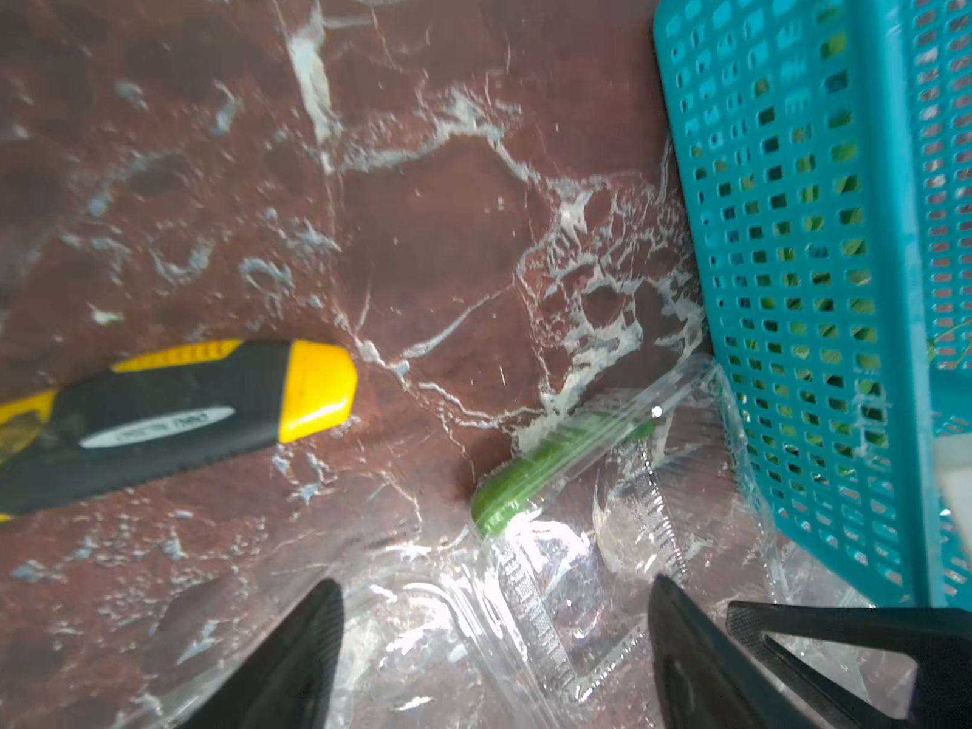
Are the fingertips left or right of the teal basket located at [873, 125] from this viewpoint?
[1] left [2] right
1
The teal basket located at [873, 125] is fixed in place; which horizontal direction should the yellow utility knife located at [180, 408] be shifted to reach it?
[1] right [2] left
1
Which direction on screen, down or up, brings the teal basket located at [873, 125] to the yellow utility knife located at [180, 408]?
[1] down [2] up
1
